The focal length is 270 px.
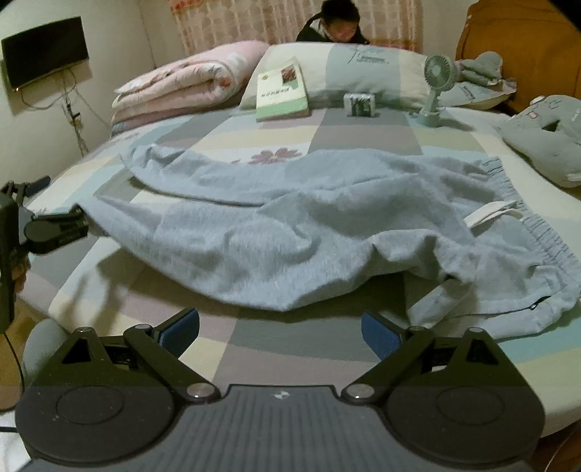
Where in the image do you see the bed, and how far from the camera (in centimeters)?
(320,348), 22.7 centimeters

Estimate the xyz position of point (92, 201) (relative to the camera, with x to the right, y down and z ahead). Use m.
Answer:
(-0.245, -0.062, 0.282)

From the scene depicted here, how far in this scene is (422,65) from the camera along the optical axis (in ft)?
2.277

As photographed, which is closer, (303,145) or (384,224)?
(384,224)

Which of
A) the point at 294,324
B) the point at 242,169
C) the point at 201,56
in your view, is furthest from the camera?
the point at 201,56

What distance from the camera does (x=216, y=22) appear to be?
182.9cm

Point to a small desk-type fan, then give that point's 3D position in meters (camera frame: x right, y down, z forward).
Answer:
[438, 86], at (0.396, -0.415, 0.512)

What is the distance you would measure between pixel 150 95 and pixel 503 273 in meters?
1.425

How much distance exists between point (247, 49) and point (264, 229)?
1135 mm

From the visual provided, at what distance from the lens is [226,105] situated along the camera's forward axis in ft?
3.378

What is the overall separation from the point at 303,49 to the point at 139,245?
900mm

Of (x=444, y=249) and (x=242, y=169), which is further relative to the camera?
(x=242, y=169)

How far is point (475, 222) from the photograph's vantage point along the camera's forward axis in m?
0.256

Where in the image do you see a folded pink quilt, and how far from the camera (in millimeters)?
[181,84], 957 millimeters

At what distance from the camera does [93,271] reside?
1.179 ft

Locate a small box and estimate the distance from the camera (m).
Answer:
[359,103], 0.643 m

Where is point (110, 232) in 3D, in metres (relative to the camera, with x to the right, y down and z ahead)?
(-0.203, -0.020, 0.270)

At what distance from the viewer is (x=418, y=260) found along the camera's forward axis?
0.187m

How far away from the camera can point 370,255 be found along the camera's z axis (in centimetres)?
20.7

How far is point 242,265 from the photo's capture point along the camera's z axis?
27.0 cm

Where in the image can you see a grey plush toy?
[545, 138]

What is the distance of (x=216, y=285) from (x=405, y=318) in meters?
0.191

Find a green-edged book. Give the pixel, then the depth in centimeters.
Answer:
(281,90), 76.5 centimeters
